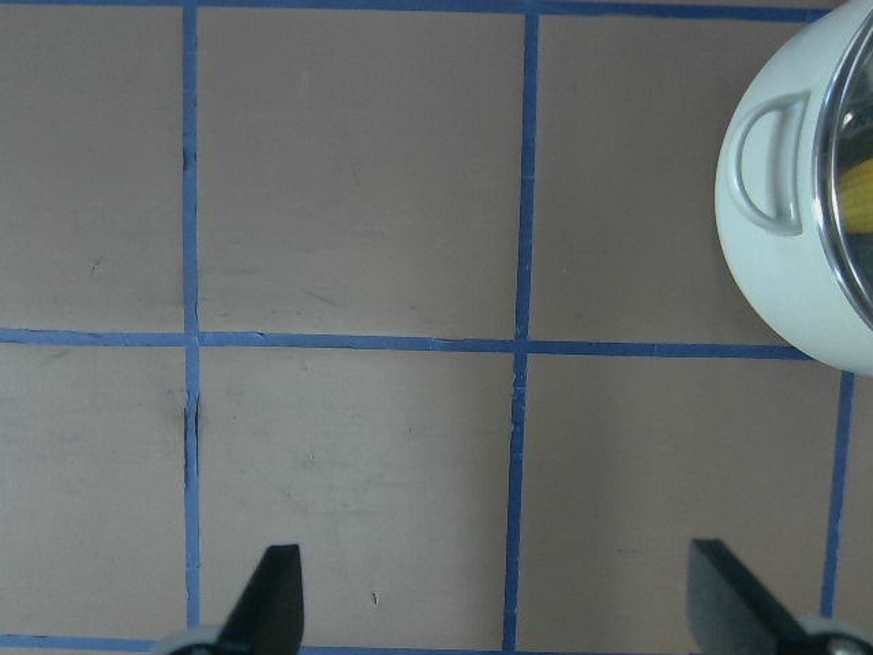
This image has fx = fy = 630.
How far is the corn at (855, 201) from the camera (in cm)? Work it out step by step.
Real size: about 3.9 cm
Edge pixels: (855, 167), (855, 232)
Size in the image = 232 - 167 = 65 px
Distance from the camera = focal length * real size / size in the image = 630 * 3.9 / 65 = 37.8 cm
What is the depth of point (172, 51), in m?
0.44
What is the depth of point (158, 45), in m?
0.44
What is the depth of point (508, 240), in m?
0.45
